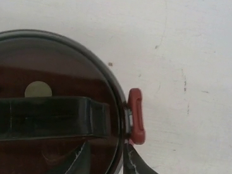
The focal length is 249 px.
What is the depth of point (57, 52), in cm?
18.0
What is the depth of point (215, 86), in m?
0.367
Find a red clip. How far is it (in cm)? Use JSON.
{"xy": [135, 115], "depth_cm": 16.5}
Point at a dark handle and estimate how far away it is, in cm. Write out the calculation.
Pixel: (21, 118)
Edges: (23, 98), (25, 139)
Apparent size = √((25 - 23)² + (139 - 98)²) = 41 px
Physical size ≈ 2.3 cm
Depth = focal length × physical size / apparent size = 249 × 2.3 / 41 = 14.0 cm
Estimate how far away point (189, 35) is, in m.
0.371
